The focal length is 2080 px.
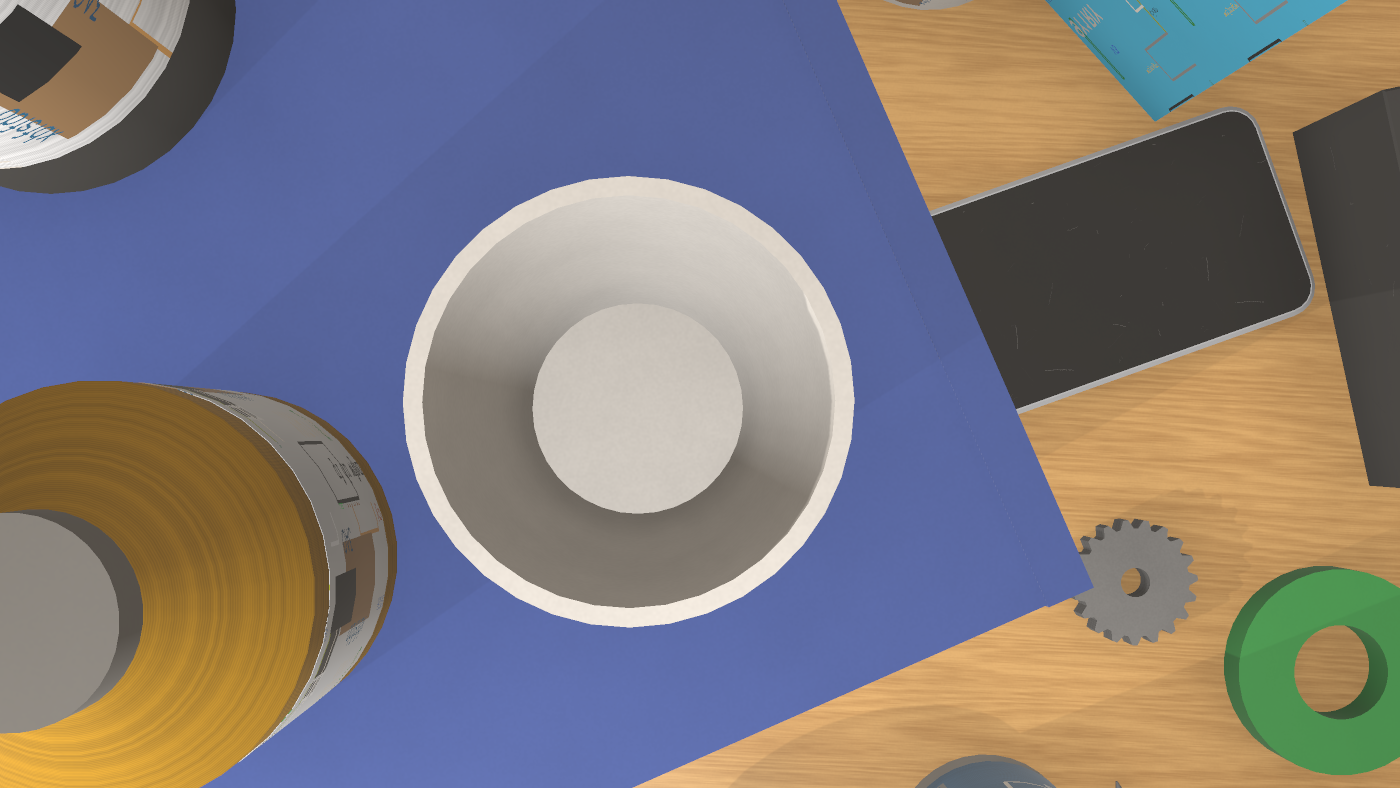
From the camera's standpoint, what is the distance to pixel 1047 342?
0.718 metres

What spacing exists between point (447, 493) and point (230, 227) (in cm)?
13.0

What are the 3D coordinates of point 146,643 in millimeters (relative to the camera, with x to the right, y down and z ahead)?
(-80, 36, 302)

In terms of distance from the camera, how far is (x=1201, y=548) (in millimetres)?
726

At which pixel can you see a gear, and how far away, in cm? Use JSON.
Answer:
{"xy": [1153, 590], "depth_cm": 71.2}

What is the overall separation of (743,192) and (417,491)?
91 mm

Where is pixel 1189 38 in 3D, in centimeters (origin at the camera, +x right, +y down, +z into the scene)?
(15.0, -10.9, 63.7)

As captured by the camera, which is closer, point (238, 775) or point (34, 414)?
point (34, 414)

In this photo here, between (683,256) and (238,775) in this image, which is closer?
(683,256)

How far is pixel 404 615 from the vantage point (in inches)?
16.89

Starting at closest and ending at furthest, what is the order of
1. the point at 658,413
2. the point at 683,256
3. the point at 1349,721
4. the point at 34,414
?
the point at 34,414 < the point at 683,256 < the point at 658,413 < the point at 1349,721

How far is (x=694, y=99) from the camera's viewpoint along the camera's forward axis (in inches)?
17.01

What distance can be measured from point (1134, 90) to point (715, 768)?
0.276m

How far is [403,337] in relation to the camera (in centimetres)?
43.0

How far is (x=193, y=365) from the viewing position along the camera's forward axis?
429 mm

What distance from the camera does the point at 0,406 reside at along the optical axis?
0.327 m

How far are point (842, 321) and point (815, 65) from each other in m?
0.053

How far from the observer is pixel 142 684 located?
30.4cm
